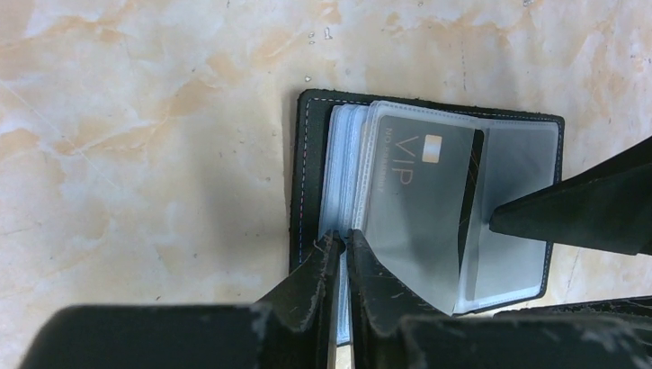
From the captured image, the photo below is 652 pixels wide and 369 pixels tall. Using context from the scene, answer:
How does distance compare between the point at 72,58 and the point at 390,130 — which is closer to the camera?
the point at 72,58

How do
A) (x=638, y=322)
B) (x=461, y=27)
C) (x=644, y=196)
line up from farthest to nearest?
(x=461, y=27)
(x=644, y=196)
(x=638, y=322)

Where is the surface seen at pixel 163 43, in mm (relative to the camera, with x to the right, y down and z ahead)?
(-51, -44, 124)

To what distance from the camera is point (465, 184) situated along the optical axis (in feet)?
0.583

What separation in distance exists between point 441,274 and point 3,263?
0.161 meters

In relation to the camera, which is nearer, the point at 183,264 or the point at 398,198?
the point at 183,264

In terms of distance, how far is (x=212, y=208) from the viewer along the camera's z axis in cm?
13.7

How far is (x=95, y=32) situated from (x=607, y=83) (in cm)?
26.2

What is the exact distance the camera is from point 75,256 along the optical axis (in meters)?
0.121

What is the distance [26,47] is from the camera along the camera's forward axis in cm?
11.0

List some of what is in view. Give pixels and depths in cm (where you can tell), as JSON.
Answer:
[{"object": "grey card", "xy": [417, 198], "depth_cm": 16.6}, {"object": "tabletop", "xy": [134, 108], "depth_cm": 12.3}, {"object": "clear sleeve", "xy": [515, 163]}, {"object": "card holder", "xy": [312, 180], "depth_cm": 14.7}]

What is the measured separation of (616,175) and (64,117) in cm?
19.4

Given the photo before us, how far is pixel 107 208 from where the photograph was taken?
123mm

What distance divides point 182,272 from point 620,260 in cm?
28.2

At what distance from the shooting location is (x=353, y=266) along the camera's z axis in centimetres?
10.6

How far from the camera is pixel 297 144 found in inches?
5.64

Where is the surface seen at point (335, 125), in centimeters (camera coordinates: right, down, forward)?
(0.4, -2.2, 14.7)

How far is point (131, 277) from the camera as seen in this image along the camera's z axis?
12.9 centimetres
